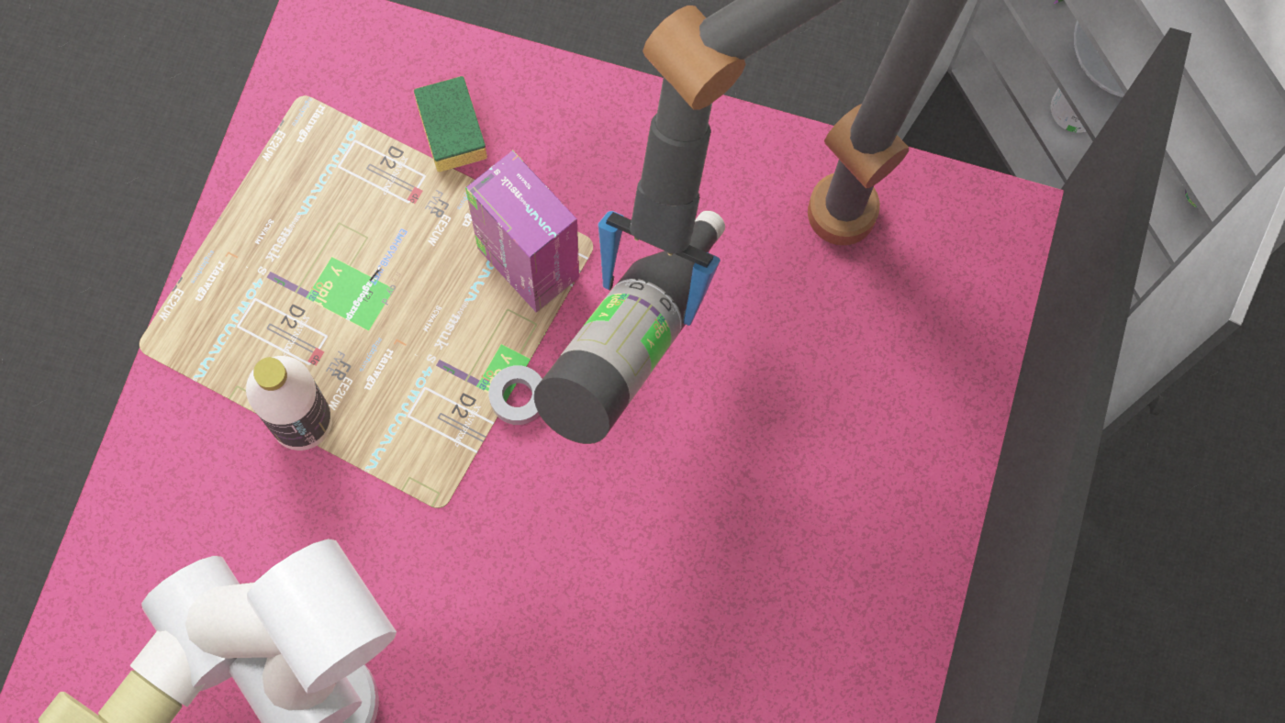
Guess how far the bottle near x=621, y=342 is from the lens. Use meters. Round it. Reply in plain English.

Measured from the camera, the bottle near x=621, y=342 is 1.5m away.

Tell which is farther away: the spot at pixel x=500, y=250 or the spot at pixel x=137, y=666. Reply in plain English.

Out of the spot at pixel x=500, y=250 and the spot at pixel x=137, y=666, the one further from the camera is the spot at pixel x=500, y=250.

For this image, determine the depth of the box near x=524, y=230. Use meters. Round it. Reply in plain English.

From the viewpoint of this photo, the box near x=524, y=230 is 1.7m away.

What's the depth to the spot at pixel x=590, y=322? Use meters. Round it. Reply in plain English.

Judging by eye, the spot at pixel x=590, y=322 is 1.5m from the camera.

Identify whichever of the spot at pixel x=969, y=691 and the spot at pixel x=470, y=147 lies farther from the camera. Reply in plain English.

Given the spot at pixel x=969, y=691 and the spot at pixel x=470, y=147, the farther one from the lens is the spot at pixel x=470, y=147.

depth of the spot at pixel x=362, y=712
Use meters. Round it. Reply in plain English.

The camera is separated from the spot at pixel x=362, y=712 by 1.7m.

